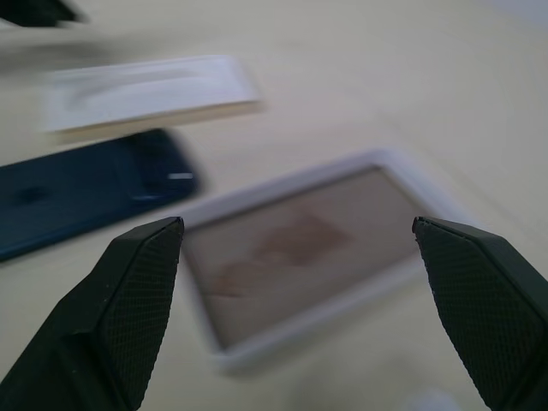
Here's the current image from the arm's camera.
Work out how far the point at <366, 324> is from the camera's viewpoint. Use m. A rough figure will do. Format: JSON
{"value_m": 0.17}
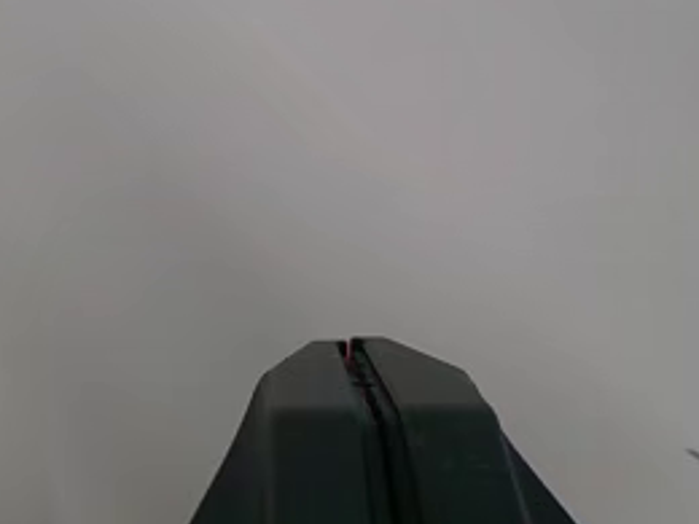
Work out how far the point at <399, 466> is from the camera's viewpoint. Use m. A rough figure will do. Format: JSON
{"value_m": 0.07}
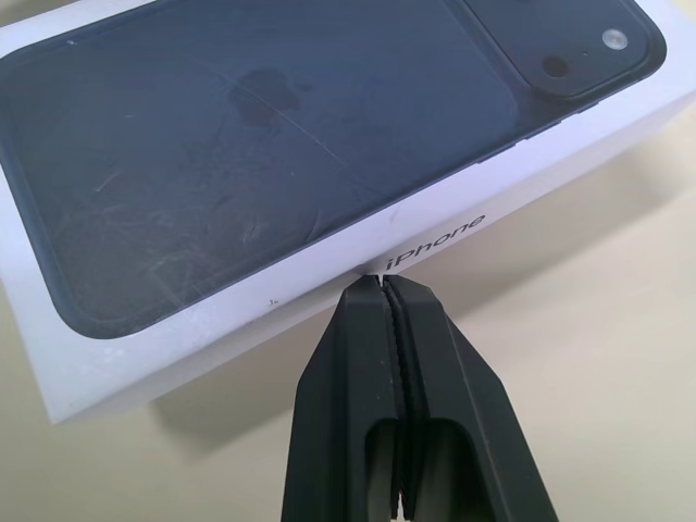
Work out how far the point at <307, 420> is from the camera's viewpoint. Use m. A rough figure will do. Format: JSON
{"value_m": 0.06}
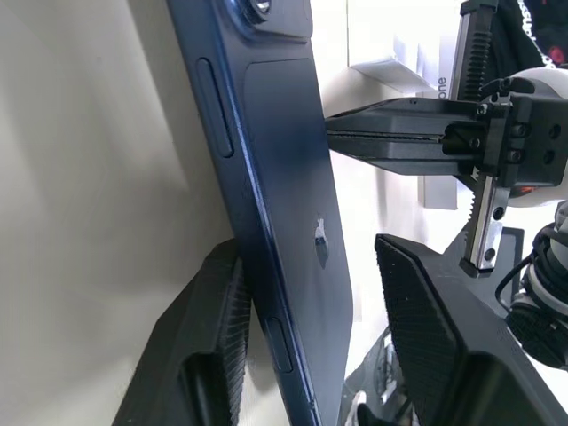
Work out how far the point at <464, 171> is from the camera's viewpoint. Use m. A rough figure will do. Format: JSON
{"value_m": 0.15}
